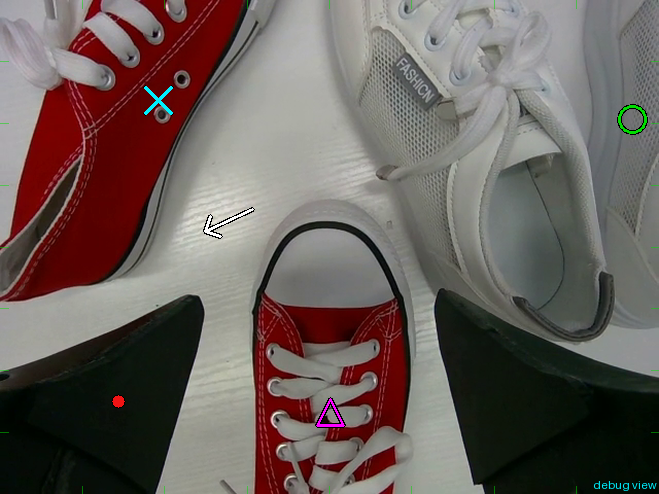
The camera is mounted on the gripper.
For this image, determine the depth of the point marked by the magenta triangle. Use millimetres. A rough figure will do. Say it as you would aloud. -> one hundred ninety-one millimetres
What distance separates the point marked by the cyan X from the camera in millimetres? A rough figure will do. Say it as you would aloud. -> one hundred ninety millimetres
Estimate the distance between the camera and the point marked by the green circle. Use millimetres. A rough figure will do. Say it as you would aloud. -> one hundred ninety-three millimetres
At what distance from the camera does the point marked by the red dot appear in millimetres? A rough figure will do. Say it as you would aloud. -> ninety-one millimetres
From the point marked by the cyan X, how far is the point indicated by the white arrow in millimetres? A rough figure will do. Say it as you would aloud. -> seventy-seven millimetres
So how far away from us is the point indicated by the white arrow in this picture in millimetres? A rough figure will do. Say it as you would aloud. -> two hundred thirty-nine millimetres
